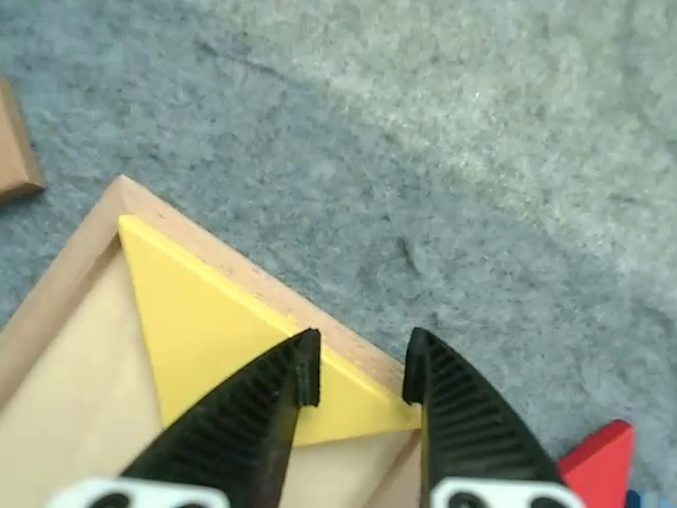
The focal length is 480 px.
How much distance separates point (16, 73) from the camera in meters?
0.142

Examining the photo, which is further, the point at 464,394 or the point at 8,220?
the point at 8,220

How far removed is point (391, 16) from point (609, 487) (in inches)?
5.89

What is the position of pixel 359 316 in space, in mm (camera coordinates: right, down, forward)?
(2, 18, 140)

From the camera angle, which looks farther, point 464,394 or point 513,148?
point 513,148

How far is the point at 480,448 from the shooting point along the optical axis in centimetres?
8.6

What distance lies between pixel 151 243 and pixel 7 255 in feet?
0.155

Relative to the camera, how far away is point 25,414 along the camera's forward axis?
0.135 metres

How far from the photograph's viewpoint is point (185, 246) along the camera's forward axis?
0.434 ft

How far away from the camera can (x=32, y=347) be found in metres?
0.130

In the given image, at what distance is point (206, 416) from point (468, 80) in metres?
0.118

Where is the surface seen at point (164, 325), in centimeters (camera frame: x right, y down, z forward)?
(-5.0, 1.9, 12.9)

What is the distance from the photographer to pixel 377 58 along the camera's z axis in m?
0.145

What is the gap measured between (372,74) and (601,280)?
0.302 feet

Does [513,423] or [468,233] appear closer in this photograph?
[513,423]

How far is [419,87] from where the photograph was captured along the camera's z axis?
0.474ft

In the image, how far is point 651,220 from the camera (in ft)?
0.472

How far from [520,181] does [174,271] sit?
10.3 cm

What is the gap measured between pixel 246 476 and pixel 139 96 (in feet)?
0.376

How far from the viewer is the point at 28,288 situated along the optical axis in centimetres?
13.9

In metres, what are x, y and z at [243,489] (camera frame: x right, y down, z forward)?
(-0.017, 0.037, 0.076)
